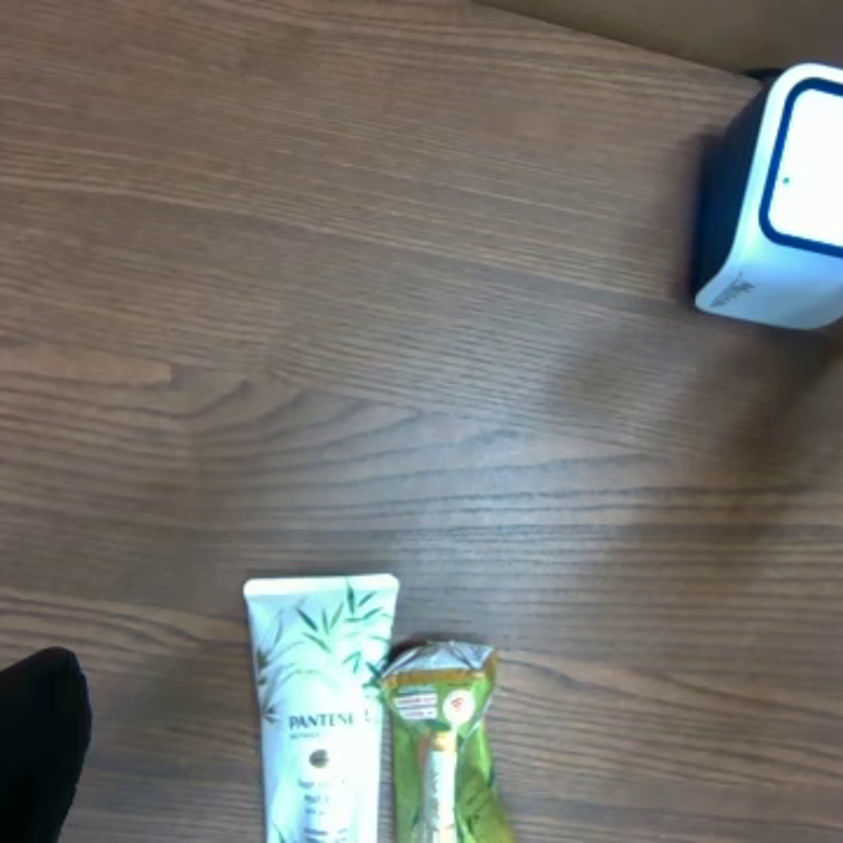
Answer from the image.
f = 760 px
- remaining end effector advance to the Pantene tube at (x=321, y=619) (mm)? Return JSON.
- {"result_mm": 226}
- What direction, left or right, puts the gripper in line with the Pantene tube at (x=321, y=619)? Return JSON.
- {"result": "left"}
